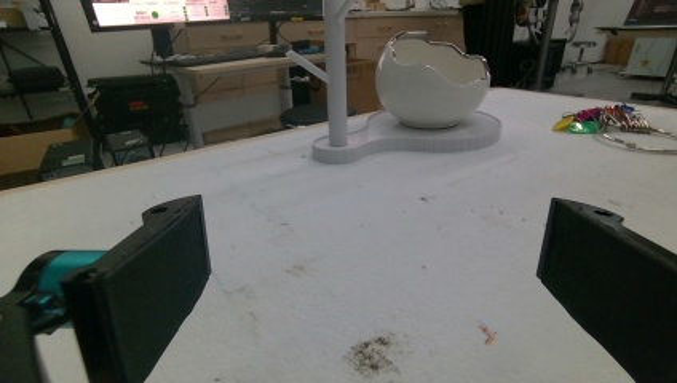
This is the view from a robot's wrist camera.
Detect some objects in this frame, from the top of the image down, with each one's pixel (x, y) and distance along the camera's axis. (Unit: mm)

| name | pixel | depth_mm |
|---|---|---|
| wooden cabinet | [313, 31] | 2159 |
| wooden cabinet | [372, 35] | 2814 |
| wooden cabinet | [211, 39] | 2164 |
| cardboard box | [618, 51] | 3839 |
| black keyboard | [192, 61] | 1495 |
| white ceramic bowl | [422, 82] | 374 |
| cardboard box | [361, 93] | 2341 |
| black office chair | [307, 114] | 1369 |
| white stand | [382, 133] | 412 |
| cardboard box | [23, 146] | 1955 |
| black office chair | [620, 286] | 82 |

